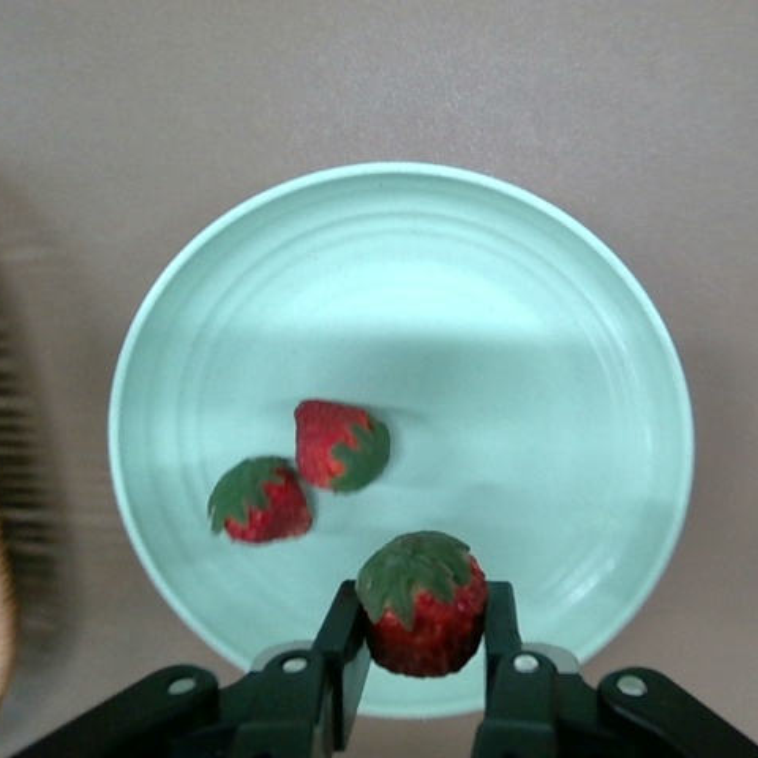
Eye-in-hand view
Input: What width must the gripper clear to close on the held strawberry @ (422, 604)? (Unit: cm) Round it. Don't use digits.
Output: Three centimetres.
Input: The held strawberry @ (422, 604) is how far from the camera? (Unit: cm) Round it. Don't use digits.
Output: Fourteen centimetres.
